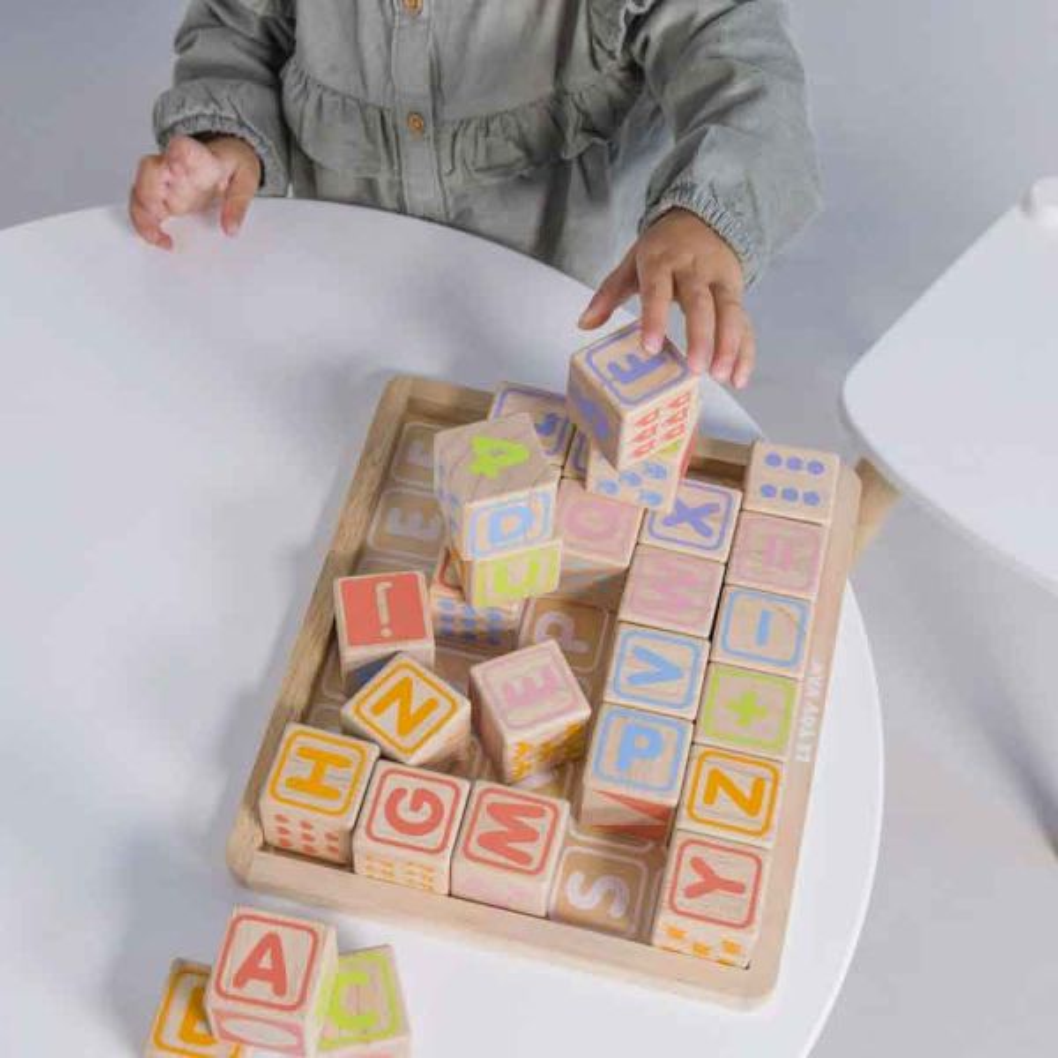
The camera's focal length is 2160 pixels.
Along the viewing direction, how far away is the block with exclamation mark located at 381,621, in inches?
37.1 in.
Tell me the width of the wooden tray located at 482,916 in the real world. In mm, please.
About 236 mm, judging by the image.
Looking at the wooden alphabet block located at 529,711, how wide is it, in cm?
The wooden alphabet block located at 529,711: about 4.8 cm.
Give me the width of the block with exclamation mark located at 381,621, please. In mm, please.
Maybe 54 mm.
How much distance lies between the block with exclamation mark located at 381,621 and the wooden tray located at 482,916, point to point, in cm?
Around 13.8 cm, point to point.
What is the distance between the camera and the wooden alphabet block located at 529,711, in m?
Roughly 0.910 m.
